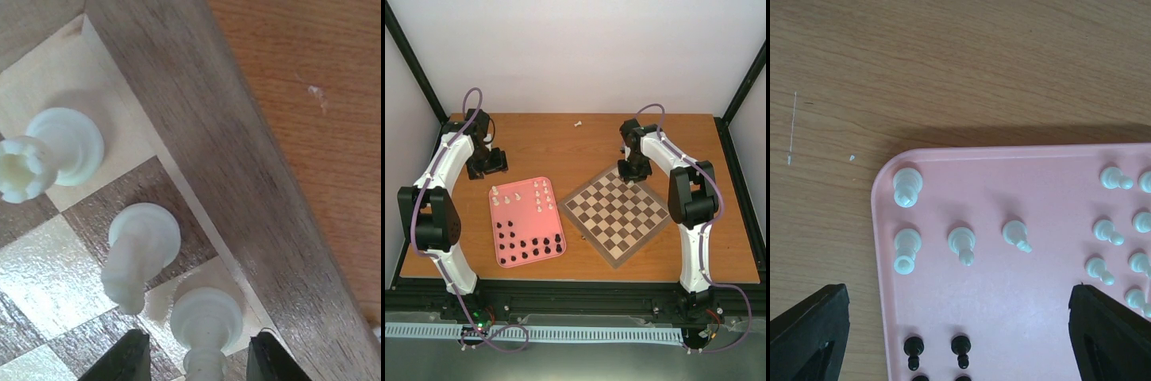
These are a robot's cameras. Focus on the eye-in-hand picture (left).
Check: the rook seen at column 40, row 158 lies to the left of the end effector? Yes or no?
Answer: Yes
